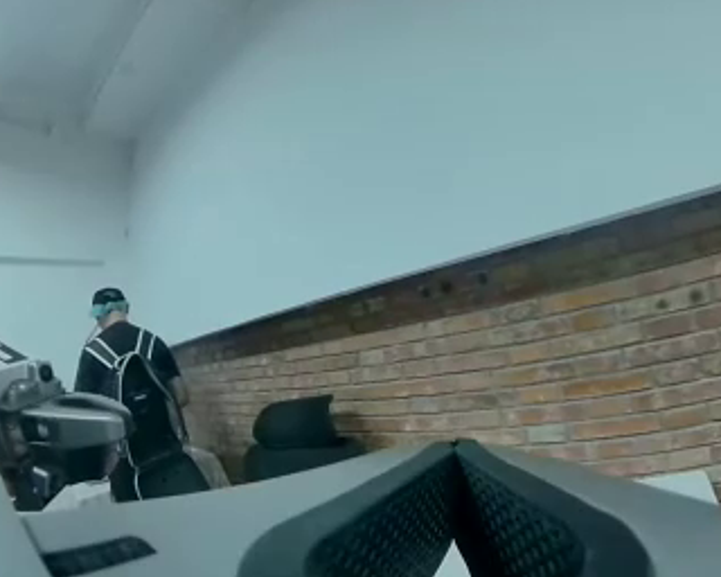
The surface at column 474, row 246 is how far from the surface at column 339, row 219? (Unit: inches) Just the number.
18
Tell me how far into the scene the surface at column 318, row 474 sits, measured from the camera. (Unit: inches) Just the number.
3
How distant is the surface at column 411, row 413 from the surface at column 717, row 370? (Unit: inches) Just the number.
36
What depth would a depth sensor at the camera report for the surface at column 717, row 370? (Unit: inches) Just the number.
20
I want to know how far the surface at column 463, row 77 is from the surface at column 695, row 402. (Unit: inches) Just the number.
41
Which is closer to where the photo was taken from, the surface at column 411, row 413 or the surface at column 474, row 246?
surface at column 474, row 246
